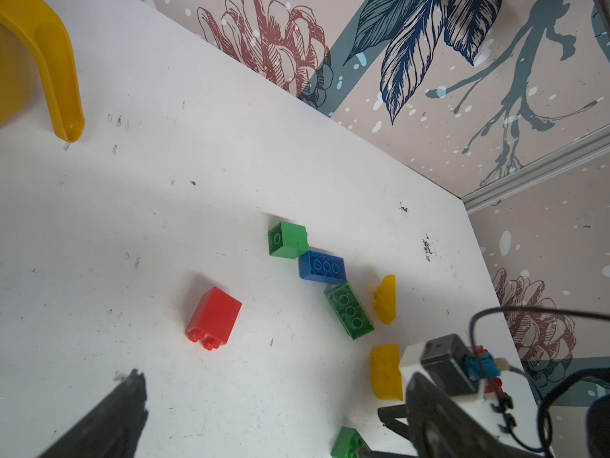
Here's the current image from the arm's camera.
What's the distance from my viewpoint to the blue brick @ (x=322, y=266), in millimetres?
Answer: Roughly 351 mm.
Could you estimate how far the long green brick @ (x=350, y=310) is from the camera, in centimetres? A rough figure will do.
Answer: Somewhere near 35 cm.
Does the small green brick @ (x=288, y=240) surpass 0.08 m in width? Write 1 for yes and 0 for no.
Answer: 0
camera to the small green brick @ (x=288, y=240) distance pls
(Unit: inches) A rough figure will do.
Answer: It's roughly 13 in from the lens.
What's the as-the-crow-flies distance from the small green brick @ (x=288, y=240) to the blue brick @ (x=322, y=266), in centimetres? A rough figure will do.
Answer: approx 6 cm
